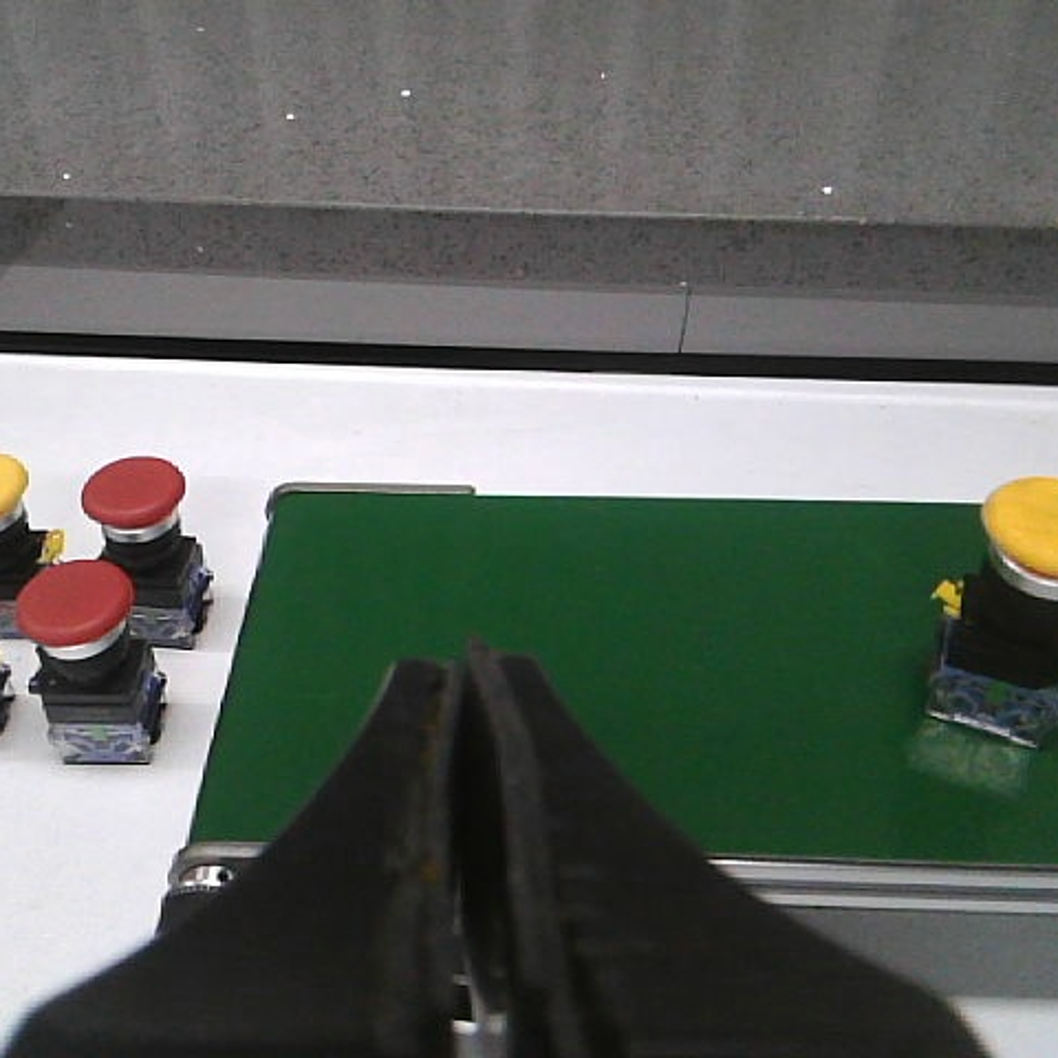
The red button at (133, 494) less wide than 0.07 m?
Yes.
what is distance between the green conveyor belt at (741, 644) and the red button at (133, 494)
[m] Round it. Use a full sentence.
The Euclidean distance from the green conveyor belt at (741, 644) to the red button at (133, 494) measures 0.22 m.
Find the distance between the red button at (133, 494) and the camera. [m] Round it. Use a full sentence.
The red button at (133, 494) has a depth from the camera of 0.40 m.
